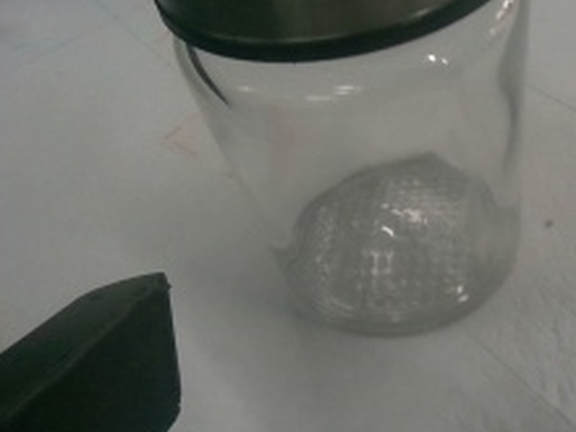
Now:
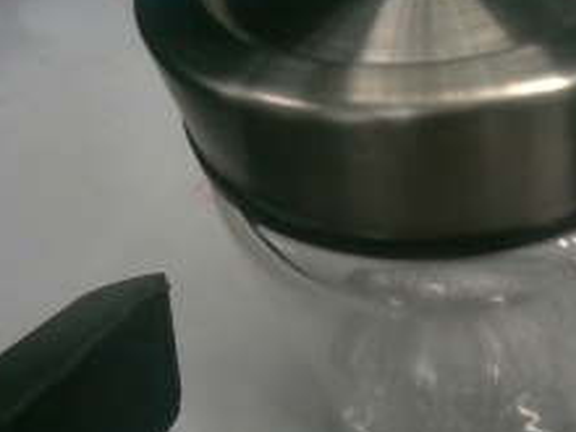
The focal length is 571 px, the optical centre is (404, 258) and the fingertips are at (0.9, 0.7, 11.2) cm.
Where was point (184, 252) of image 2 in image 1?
[162, 189]
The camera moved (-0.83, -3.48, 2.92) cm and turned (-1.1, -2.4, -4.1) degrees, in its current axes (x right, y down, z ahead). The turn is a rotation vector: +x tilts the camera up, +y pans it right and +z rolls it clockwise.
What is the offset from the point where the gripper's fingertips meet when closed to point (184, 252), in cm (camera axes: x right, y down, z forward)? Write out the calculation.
Match in image 1: (162, 189)
Lens distortion: small
With the camera's turn undone = (162, 189) rotated by (1.1, 2.4, 4.1) degrees = (195, 163)
Disparity in y = 163 - 252 = -89 px
Pixels from centre = 163 - 258 = -95 px
Depth = (focal length · move down - pixels from centre · move ahead) / disparity = (571 · (-3.48) - (-95) · 2.92) / (-89) = (-1987.08 - (-277.4)) / (-89) = -1709.68 / (-89) = 19.2 cm
Right of the camera = (x - centre x) · depth / focal length = (184 - 404) · 19.2 / 571 = -7.4 cm
Down from the camera = (y - centre y) · depth / focal length = (252 - 258) · 19.2 / 571 = -0.2 cm
From the fingertips = (right, down, depth) - fingertips = (-7.4, -0.2, 19.2) - (0.9, 0.7, 11.2) = (-8.3, -0.9, 8.0) cm
Would closing now pinch that exact spot? no
